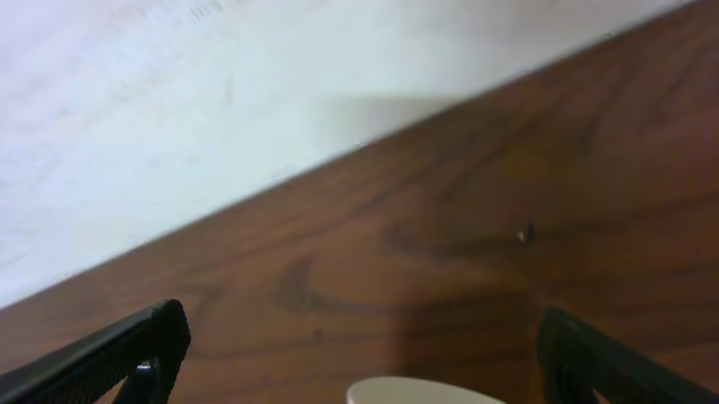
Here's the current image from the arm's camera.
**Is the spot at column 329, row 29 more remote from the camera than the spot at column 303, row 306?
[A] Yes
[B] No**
B

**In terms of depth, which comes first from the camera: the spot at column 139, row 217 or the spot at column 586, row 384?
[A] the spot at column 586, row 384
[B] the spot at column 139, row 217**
A

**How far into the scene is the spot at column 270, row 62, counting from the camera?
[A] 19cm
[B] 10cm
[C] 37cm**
A

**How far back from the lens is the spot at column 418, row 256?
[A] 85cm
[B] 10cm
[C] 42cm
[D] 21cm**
D

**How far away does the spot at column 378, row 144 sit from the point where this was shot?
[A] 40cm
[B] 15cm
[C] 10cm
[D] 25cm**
D

